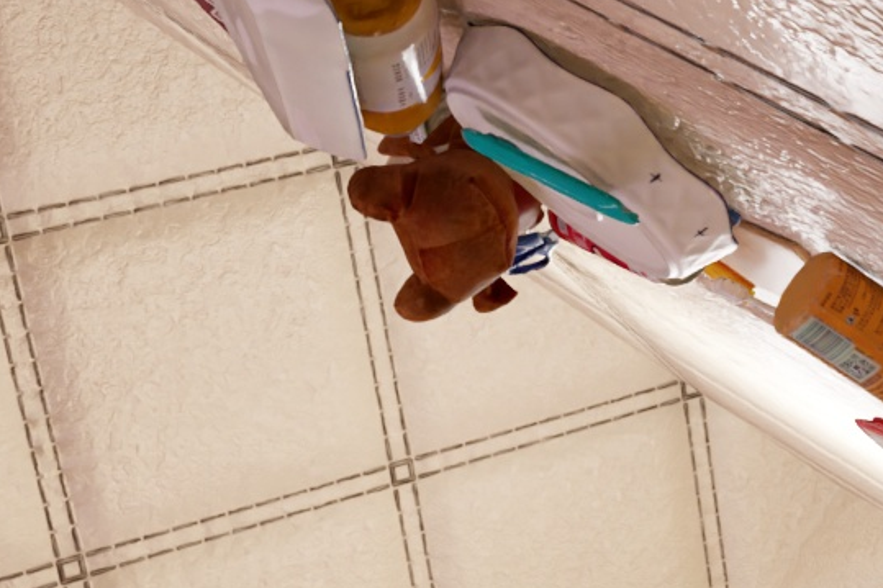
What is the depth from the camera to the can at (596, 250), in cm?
103.6
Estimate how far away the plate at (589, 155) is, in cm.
88.3
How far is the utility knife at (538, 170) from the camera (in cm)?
82.1
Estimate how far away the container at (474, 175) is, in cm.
128.1
